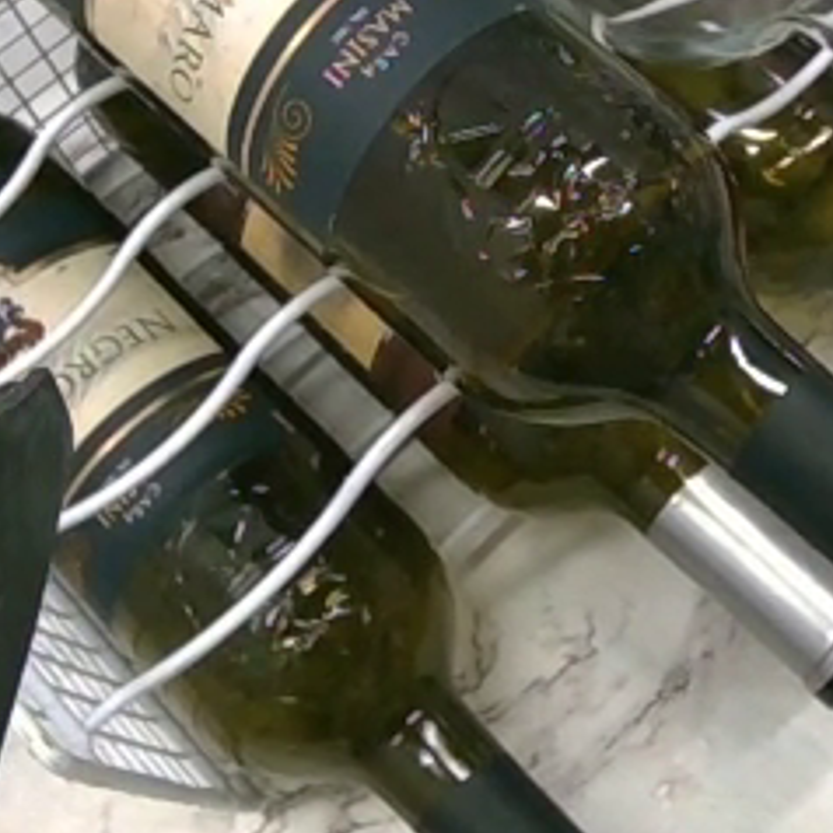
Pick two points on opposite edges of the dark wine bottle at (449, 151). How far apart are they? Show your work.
Actual span: about 6.5 cm
Opposite edges: (351, 268), (559, 22)
Span in the image = sqrt((559 - 351)^2 + (268 - 22)^2) = 322 px
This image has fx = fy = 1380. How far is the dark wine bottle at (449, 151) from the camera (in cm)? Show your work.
Distance from the camera = focal length * actual span / span in the image = 1380 * 6.5 / 322 = 27.9 cm
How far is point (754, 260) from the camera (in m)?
0.383
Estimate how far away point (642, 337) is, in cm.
26.4
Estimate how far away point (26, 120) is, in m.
0.434
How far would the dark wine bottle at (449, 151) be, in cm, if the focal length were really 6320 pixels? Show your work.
Distance from the camera = focal length * actual span / span in the image = 6320 * 6.5 / 322 = 127.6 cm
